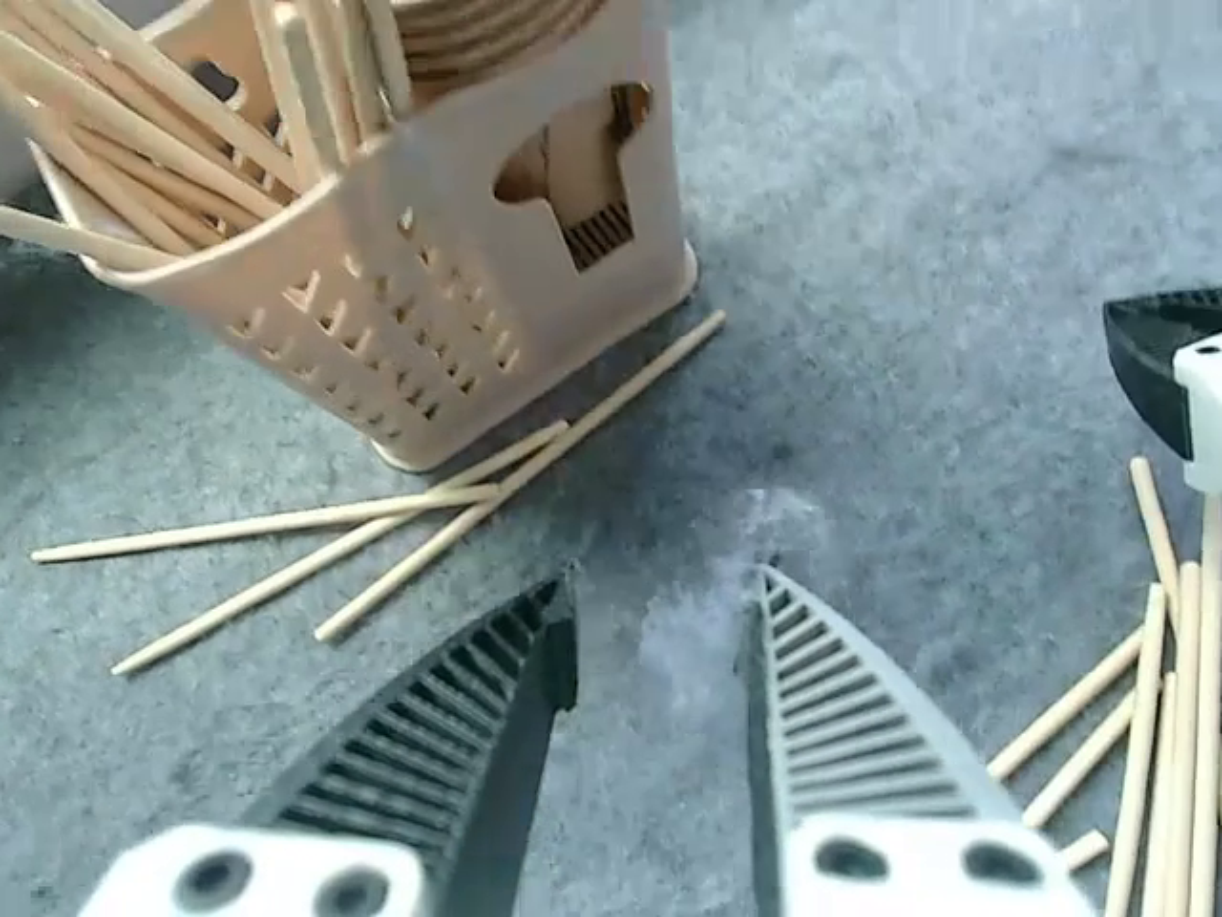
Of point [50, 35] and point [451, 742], point [451, 742] is higher.
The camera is 11.6 inches above the tabletop.
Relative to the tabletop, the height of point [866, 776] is 7.9 inches.
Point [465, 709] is 7.6 inches above the tabletop.
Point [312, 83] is 6.7 inches above the tabletop.
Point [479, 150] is 5.3 inches above the tabletop.
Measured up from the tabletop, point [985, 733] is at 0.0 inches.
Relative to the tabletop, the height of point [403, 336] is 3.3 inches.
